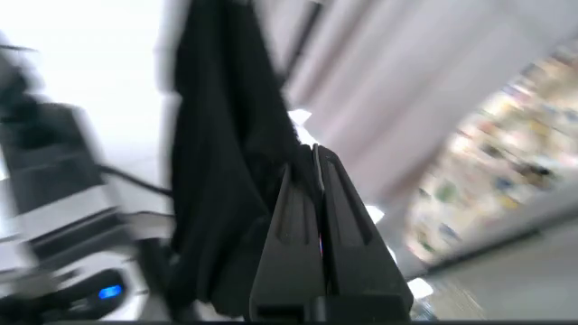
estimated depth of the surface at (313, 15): 759 mm
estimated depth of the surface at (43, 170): 602 mm
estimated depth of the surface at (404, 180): 1169 mm
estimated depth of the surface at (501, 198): 458 mm
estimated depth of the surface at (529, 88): 548 mm
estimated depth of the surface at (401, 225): 1233 mm
